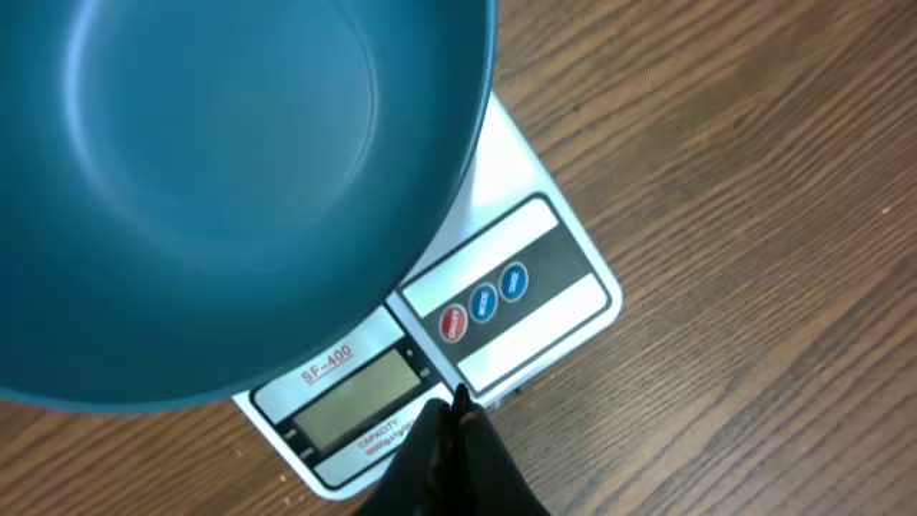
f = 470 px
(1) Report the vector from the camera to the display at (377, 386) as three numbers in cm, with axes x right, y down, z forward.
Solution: (-3.3, 5.1, 18.7)
